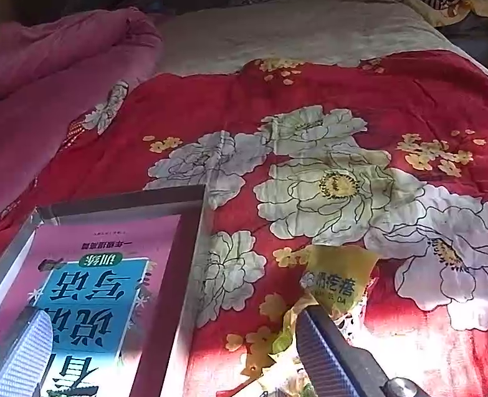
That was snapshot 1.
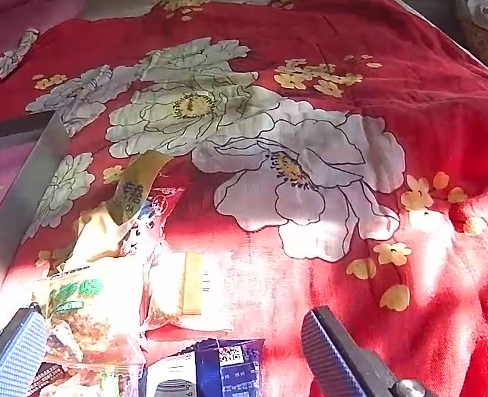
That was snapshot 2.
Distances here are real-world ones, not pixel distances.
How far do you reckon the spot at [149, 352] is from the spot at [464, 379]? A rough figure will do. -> About 15 centimeters.
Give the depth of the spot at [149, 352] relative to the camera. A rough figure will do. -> About 18 centimeters.
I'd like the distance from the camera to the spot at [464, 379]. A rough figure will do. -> About 14 centimeters.
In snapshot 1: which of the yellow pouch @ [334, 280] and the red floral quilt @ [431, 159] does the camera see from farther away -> The red floral quilt.
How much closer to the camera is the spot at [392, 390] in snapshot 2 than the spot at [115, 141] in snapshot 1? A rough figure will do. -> 50 centimeters.
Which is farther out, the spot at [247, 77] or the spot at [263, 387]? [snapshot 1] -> The spot at [247, 77].
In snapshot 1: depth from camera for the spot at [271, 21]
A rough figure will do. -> About 119 centimeters.
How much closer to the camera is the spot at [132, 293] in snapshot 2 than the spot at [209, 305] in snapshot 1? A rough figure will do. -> 11 centimeters.
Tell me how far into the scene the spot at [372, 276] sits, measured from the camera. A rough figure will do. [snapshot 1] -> About 23 centimeters.
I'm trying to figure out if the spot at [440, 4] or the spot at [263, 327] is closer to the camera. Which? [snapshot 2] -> The spot at [263, 327].
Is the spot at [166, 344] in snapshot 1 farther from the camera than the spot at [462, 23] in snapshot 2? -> Nope.
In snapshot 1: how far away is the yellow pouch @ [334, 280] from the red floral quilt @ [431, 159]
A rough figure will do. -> About 21 centimeters.
